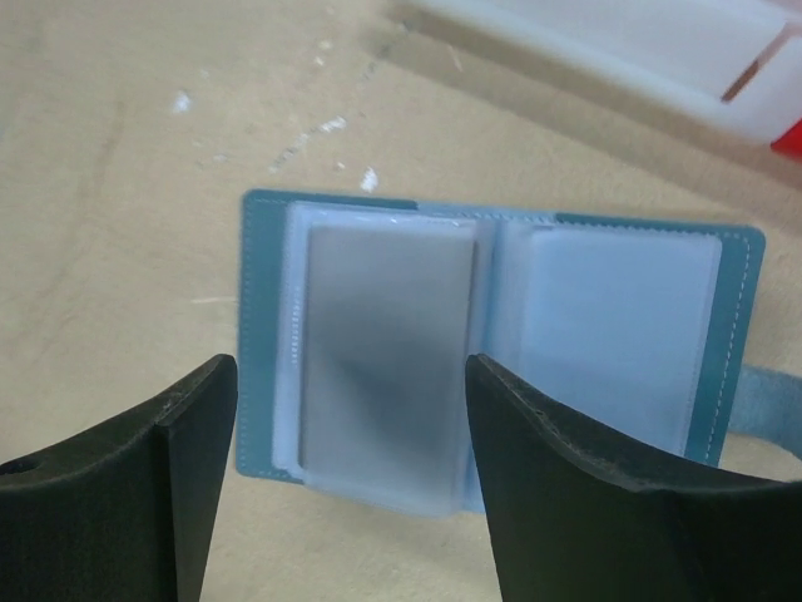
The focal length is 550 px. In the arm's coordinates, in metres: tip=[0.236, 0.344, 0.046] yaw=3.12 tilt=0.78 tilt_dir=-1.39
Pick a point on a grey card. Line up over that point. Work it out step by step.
Grey card: pixel (385, 339)
Where the gripper would land: (370, 343)
Error right in the image ≈ 0.005 m
Error up in the image ≈ 0.001 m
Image right, in the arm's axes = (cos(yaw), sin(yaw)) = (cos(3.12), sin(3.12)) = (-1.000, 0.022)
Image up, in the arm's axes = (-sin(yaw), cos(yaw)) = (-0.022, -1.000)
Move = error right * image right + error up * image up = 0.005 * (-1.000, 0.022) + 0.001 * (-0.022, -1.000) = (-0.005, -0.001) m
Target = tip + move = (0.236, 0.344) + (-0.005, -0.001) = (0.231, 0.343) m
Length of the move = sqrt((-0.005)^2 + (-0.001)^2) = 0.005 m
Lined up before the move (within 0.02 m)? 0.005 < 0.02, so yes
